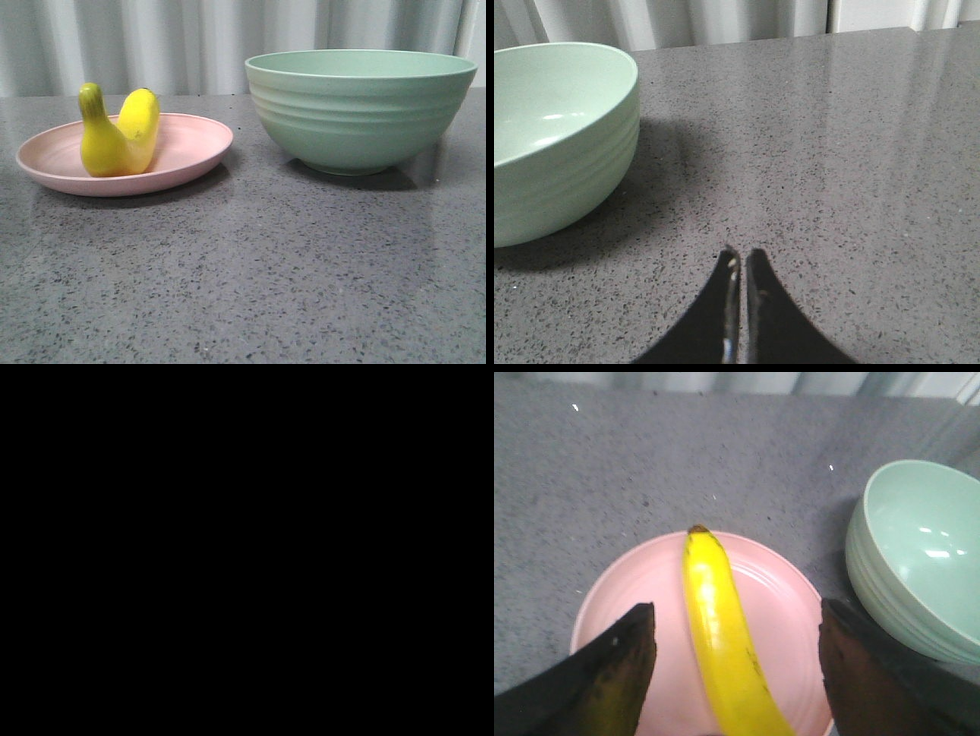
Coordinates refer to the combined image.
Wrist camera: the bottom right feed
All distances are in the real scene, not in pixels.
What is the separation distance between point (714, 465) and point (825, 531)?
0.466ft

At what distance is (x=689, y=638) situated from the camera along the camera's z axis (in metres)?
0.288

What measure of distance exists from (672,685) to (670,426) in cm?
28.8

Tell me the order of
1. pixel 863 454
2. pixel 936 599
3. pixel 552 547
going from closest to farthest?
pixel 552 547 < pixel 936 599 < pixel 863 454

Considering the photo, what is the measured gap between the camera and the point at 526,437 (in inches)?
14.19

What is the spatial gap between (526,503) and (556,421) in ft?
0.368

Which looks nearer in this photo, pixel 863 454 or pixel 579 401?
pixel 579 401

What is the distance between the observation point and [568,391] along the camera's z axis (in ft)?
1.368

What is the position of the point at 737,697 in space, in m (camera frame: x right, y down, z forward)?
(0.000, 0.091, 0.216)

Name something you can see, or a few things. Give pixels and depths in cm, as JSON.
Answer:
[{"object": "banana", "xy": [723, 637], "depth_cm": 23.2}, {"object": "pink plate", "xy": [786, 600], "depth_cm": 32.2}]

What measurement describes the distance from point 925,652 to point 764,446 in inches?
11.49

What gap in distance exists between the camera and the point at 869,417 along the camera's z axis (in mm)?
591

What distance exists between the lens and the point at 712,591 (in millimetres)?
247

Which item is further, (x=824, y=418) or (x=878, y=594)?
(x=824, y=418)

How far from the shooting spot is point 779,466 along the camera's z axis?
17.76 inches

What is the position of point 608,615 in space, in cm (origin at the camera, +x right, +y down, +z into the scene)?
(-9.3, 5.5, 27.2)

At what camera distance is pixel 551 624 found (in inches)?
10.58

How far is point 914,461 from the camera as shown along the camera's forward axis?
13.90 inches
